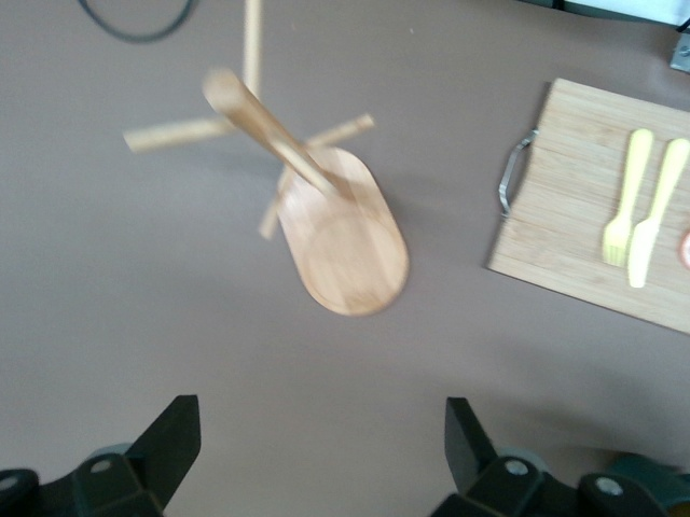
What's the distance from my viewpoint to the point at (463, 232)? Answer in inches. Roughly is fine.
20 inches
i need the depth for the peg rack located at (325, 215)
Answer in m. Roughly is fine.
0.53 meters
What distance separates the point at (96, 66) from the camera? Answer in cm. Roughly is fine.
59 centimeters
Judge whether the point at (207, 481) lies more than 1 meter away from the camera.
no
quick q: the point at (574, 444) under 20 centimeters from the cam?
no
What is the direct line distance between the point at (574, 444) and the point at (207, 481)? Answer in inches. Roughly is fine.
19 inches
